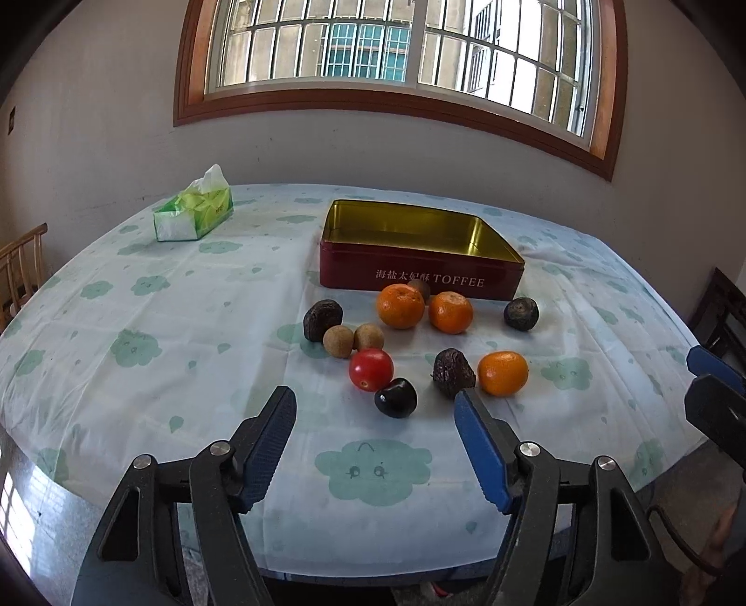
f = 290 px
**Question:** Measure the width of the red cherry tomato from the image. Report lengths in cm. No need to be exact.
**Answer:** 3

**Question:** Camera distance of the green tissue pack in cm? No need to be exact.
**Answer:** 35

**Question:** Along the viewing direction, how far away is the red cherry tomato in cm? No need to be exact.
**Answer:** 19

